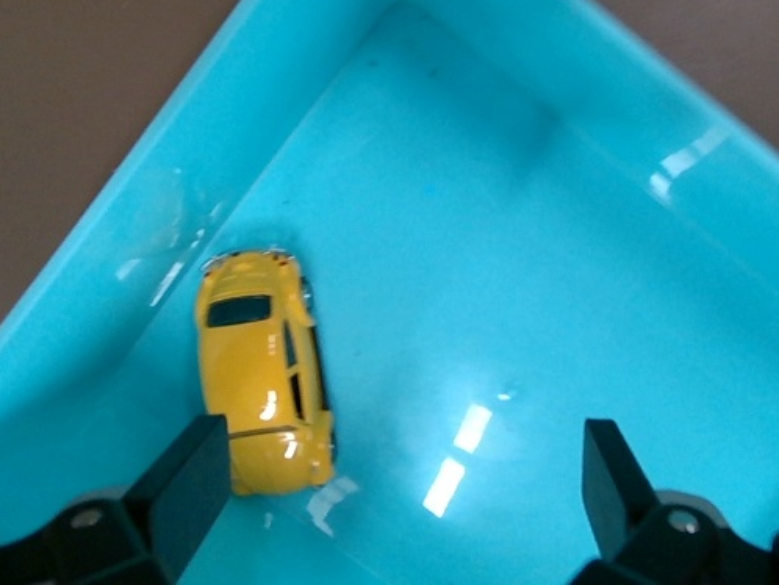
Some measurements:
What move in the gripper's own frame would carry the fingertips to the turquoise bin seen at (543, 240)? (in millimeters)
The gripper-frame move from the fingertips to the turquoise bin is 54mm right, 34mm up and 115mm forward.

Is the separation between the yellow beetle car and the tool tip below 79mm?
Nope

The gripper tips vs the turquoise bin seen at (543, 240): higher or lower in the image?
The gripper tips are lower in the image.

